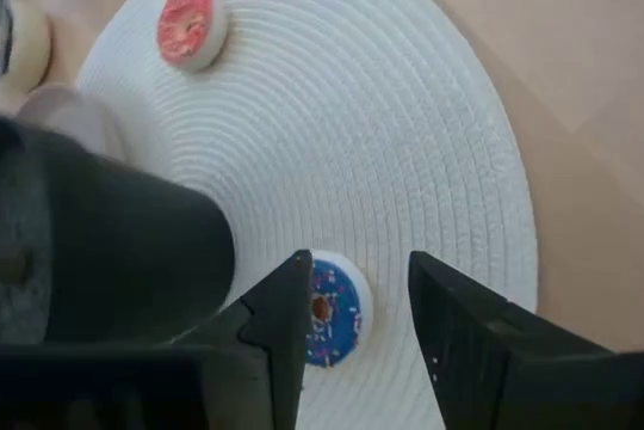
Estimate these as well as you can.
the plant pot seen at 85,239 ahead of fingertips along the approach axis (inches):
0.9
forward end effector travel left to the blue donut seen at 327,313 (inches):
1.5
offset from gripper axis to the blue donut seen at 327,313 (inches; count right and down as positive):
-0.4, 1.5
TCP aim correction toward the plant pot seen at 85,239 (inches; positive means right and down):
-3.6, -0.1
